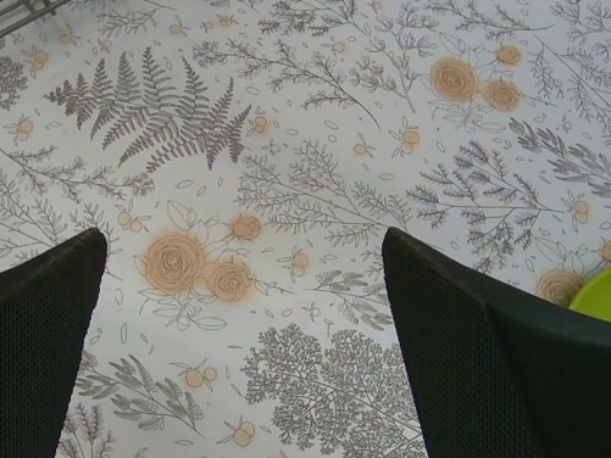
measured fingertip distance to the lime green plate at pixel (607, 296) (meters)	0.320
